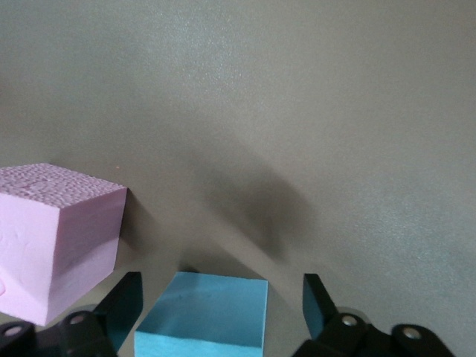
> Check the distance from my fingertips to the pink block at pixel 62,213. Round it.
4 inches
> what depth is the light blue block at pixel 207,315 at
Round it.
6 inches
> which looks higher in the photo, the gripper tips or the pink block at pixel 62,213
the pink block at pixel 62,213
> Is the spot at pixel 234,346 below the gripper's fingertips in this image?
yes
